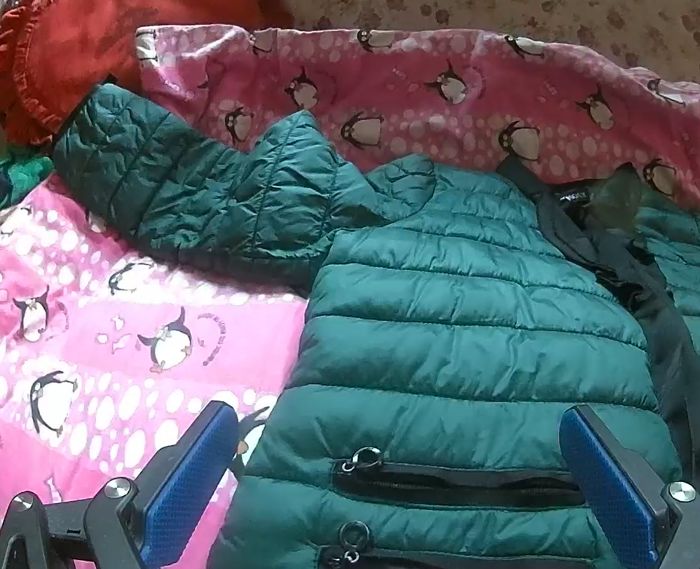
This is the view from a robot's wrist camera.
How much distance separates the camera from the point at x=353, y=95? Roughly 0.44 m from the viewpoint.
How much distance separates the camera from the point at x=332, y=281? Roughly 0.24 m from the viewpoint.
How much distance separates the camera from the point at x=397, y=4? Roughly 0.43 m from the viewpoint.
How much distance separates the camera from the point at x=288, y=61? Roughly 0.44 m from the viewpoint.
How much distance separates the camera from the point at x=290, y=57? Roughly 0.43 m from the viewpoint.
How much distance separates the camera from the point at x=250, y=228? Roughly 0.29 m from the viewpoint.
